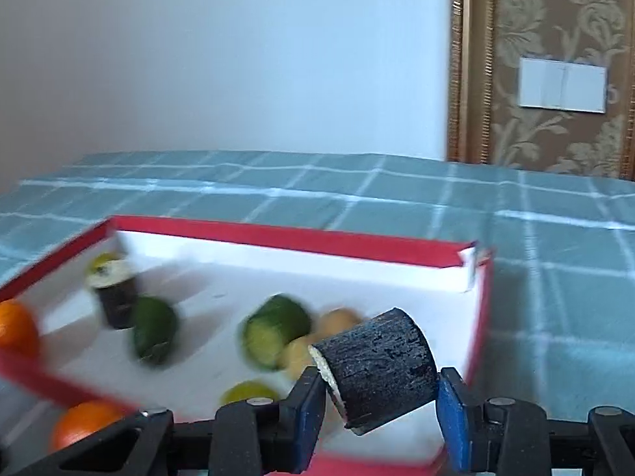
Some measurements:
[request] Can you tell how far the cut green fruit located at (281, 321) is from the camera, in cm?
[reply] 24.9 cm
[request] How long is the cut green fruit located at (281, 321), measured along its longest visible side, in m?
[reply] 0.040 m
